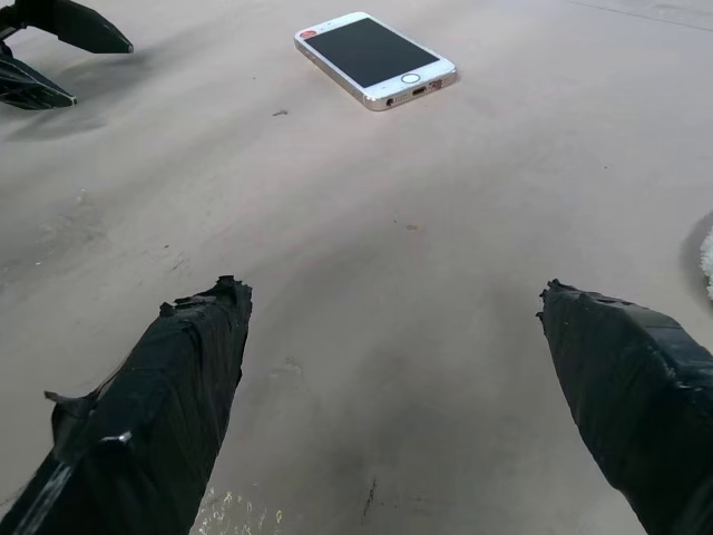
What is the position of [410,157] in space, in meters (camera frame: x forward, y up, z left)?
(0.199, 0.049, -0.027)

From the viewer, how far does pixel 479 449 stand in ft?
0.372

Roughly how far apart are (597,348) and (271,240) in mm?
127

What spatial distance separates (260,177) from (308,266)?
0.065m

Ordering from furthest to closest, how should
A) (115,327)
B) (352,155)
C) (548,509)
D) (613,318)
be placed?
(352,155) > (115,327) > (548,509) > (613,318)

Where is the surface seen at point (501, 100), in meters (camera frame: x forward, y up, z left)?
(0.221, 0.084, -0.076)

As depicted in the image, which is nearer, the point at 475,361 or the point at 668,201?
the point at 475,361

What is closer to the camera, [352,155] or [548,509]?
[548,509]

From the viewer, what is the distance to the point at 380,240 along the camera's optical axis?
0.167 metres

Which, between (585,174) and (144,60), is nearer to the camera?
(585,174)

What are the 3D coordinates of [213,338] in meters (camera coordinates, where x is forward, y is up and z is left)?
(0.079, -0.013, 0.025)

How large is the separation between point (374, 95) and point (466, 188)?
0.269 ft

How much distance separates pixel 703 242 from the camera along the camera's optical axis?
14.7cm

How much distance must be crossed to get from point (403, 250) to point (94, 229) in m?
0.137

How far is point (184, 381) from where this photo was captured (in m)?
0.067

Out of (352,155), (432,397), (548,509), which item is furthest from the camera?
(352,155)

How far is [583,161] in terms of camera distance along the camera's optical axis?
0.183 meters

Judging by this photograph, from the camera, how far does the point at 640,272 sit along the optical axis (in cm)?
14.2

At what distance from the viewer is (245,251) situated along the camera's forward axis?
174mm

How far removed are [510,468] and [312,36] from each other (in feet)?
0.902

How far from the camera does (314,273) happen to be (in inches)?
6.31

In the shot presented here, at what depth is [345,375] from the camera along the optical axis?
132 mm
